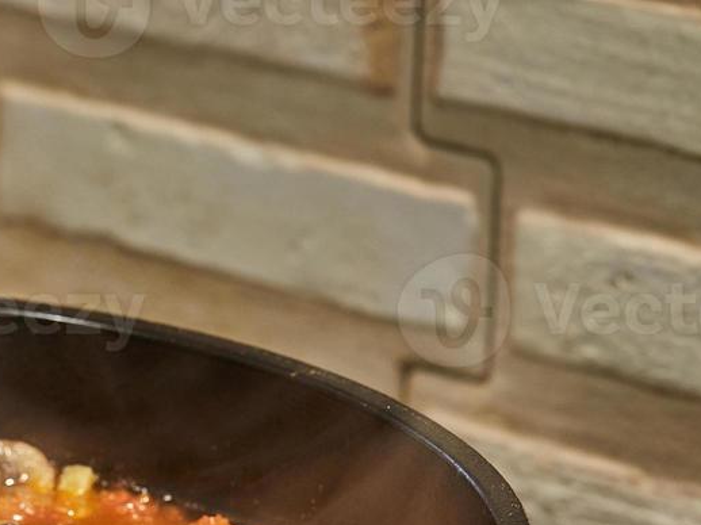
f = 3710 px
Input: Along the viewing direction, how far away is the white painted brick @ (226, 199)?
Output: roughly 36.5 inches
